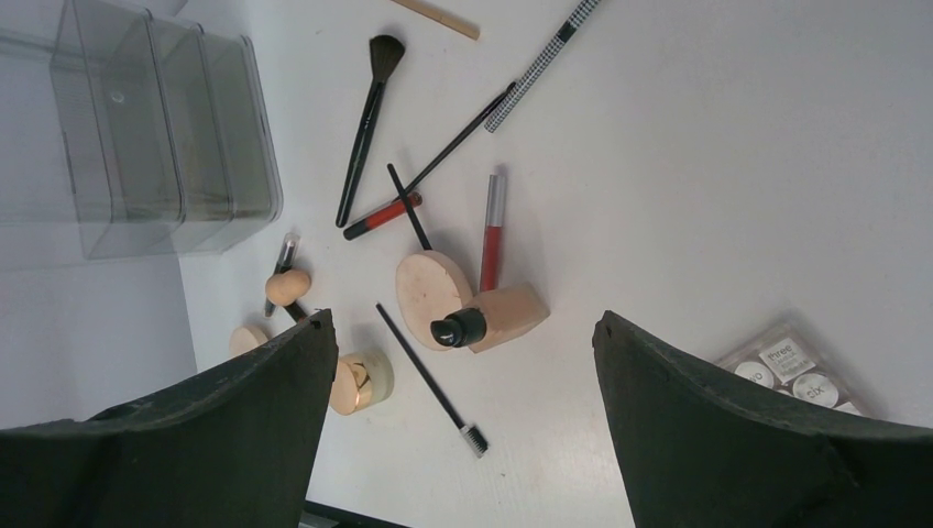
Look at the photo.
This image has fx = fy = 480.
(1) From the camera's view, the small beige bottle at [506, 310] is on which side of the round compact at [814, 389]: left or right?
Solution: left
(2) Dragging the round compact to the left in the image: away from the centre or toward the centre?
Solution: toward the centre
